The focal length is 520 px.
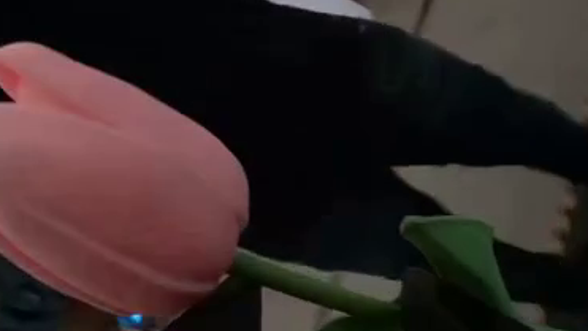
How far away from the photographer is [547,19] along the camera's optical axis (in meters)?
1.784

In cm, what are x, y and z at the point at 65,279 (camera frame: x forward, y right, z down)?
(9.8, -4.4, 2.2)

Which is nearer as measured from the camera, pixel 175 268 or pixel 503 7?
pixel 175 268

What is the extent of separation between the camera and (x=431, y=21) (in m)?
2.451

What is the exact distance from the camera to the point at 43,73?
10.8 centimetres

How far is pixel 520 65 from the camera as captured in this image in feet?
5.971

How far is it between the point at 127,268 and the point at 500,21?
84.72 inches

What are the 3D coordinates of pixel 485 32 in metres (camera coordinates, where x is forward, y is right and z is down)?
(2.064, 0.750, -0.519)

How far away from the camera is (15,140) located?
96 millimetres

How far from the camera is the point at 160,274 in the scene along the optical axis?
10.1 cm

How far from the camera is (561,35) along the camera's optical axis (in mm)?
1699

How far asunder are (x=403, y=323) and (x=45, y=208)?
0.072 m

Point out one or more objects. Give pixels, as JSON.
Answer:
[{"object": "leaf", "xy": [457, 254]}]

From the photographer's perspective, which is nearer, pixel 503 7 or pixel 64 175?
pixel 64 175

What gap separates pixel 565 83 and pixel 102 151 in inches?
69.43

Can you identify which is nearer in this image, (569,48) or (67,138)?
(67,138)

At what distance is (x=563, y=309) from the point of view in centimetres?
40.4

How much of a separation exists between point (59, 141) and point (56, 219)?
0.015 m
